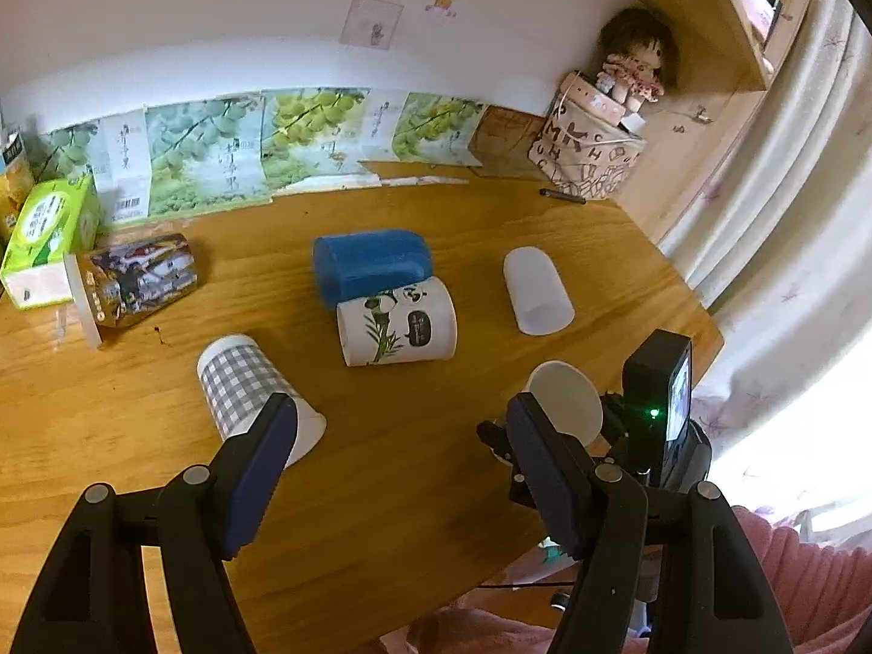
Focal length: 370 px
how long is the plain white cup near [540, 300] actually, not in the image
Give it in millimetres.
101

